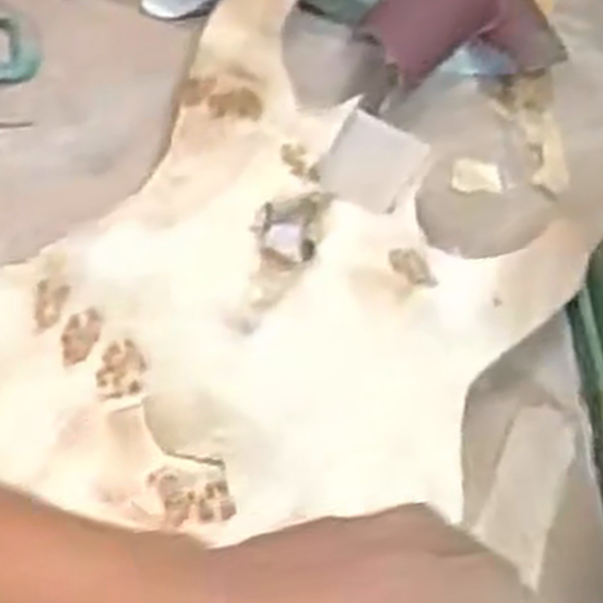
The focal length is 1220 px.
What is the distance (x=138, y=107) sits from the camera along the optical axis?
73.2cm

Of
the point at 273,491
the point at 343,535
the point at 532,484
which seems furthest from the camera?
the point at 532,484

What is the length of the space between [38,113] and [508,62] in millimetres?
303

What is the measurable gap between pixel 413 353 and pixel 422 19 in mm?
255

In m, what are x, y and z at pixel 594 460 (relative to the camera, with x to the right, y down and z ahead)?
(0.164, 0.089, 0.702)

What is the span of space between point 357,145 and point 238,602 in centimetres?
33.8

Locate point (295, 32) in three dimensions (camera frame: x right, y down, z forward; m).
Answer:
(-0.004, -0.178, 0.799)

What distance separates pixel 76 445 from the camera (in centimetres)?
59.6

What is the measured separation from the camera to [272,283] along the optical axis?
0.658 meters

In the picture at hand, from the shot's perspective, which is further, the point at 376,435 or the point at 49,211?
the point at 49,211

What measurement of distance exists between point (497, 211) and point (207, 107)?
193 mm

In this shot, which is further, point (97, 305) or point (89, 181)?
point (89, 181)

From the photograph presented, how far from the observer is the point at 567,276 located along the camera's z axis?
2.285 ft

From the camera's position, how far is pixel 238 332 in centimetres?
64.2

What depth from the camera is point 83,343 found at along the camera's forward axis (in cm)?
61.7

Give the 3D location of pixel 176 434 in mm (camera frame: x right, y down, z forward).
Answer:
(-62, 66, 609)

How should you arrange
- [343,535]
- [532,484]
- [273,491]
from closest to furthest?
[343,535] < [273,491] < [532,484]

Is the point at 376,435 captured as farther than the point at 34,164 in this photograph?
No

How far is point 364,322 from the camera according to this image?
0.658 m

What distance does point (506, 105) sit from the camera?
0.799m

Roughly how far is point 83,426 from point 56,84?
0.797 feet

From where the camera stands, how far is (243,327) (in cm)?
64.4

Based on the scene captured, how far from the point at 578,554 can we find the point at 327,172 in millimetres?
247
